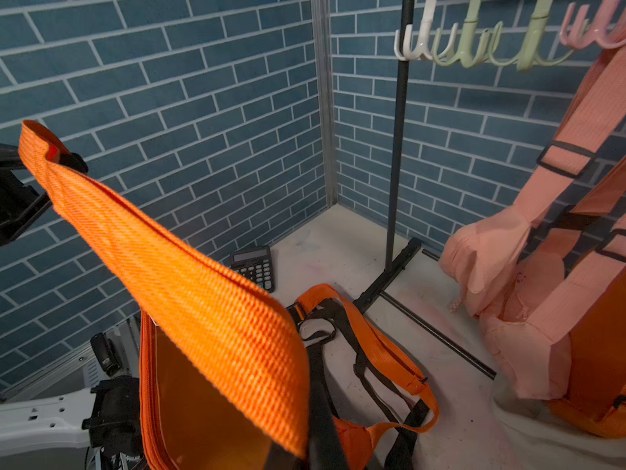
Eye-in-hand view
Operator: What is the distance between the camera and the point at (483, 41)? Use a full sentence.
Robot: The estimated depth of the point at (483, 41) from the camera is 0.320m.
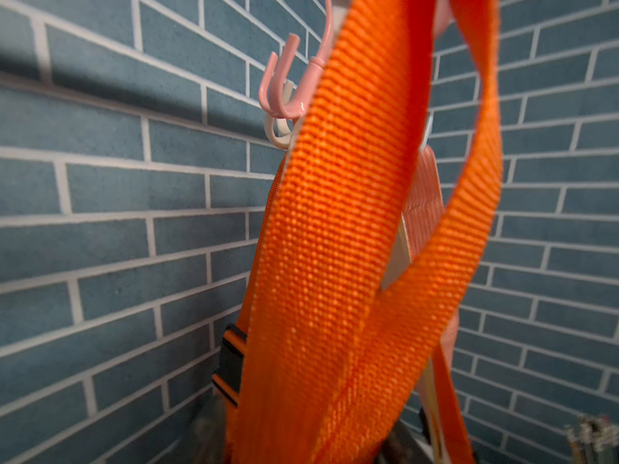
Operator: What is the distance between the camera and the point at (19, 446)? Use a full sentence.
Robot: The estimated depth of the point at (19, 446) from the camera is 0.170m.
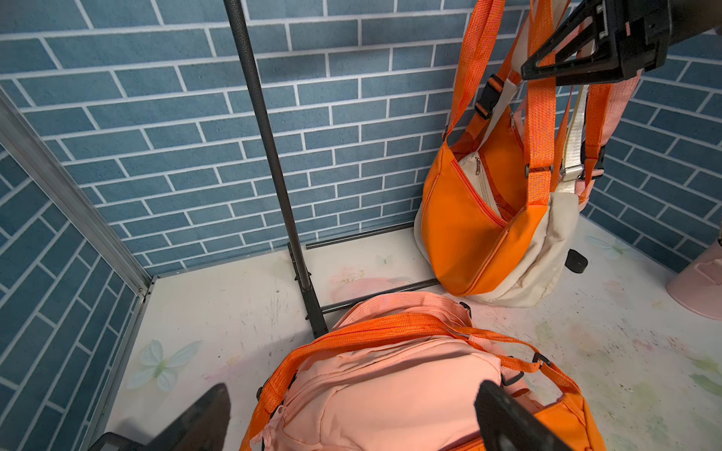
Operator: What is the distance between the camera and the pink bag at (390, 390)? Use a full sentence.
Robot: The estimated depth of the pink bag at (390, 390) from the camera is 0.261m.
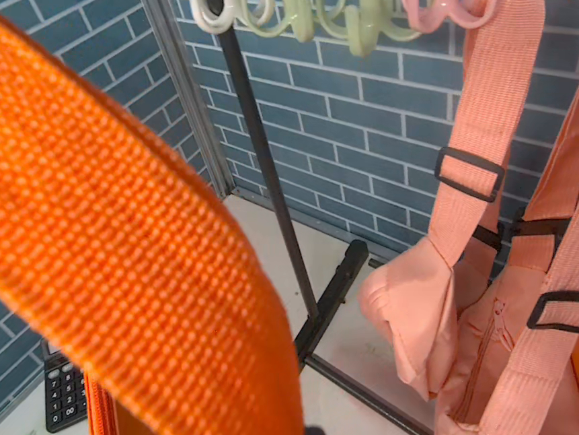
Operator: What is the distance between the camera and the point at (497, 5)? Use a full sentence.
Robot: The estimated depth of the point at (497, 5) from the camera is 0.258m.
